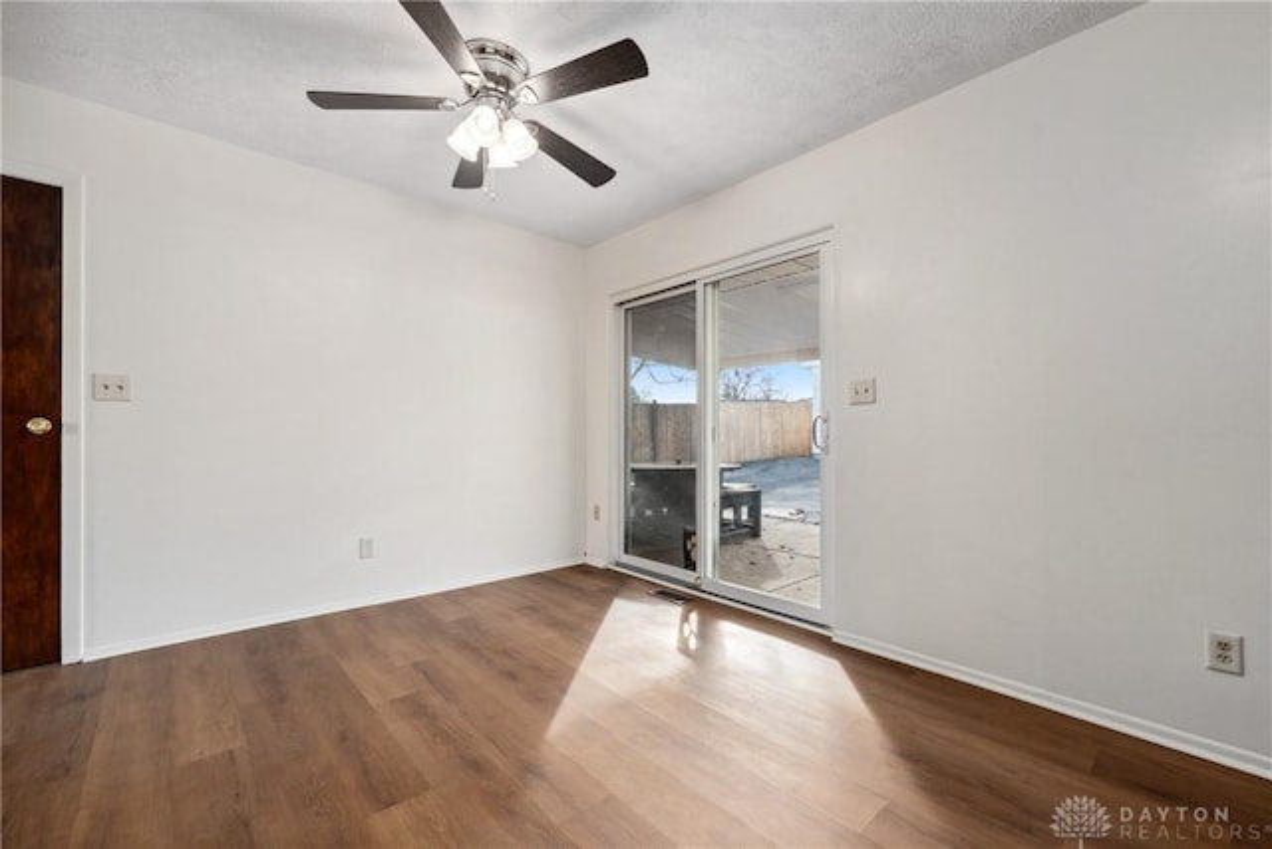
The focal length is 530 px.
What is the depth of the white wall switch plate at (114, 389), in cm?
241.0
